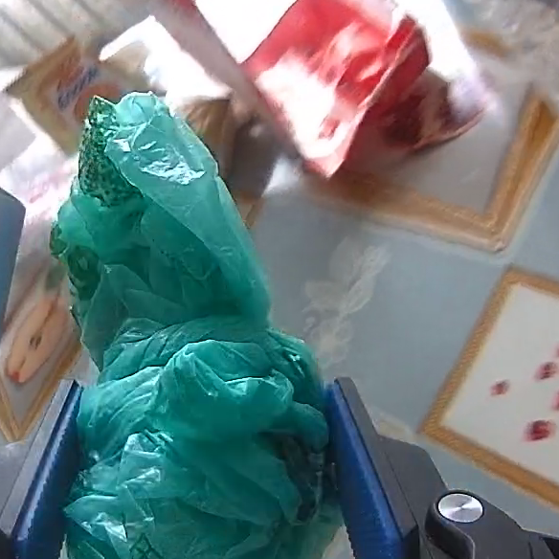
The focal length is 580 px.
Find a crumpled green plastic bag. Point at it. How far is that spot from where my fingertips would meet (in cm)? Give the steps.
Where the fingertips would meet: at (220, 412), depth ≈ 12.9 cm
Crumpled green plastic bag: at (186, 417), depth ≈ 9.2 cm
Ahead = object depth − fingertip depth = 9.2 − 12.9 = -3.7 cm
Right of the fingertips ≈ -0.6 cm
Down from the fingertips ≈ -1.0 cm
Straight-line distance = √(ahead² + right² + down²) = √((-3.7)² + (-0.6)² + (-1.0)²) = 3.9 cm
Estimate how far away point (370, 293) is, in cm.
22.4
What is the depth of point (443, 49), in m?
0.27
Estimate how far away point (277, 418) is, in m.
0.10
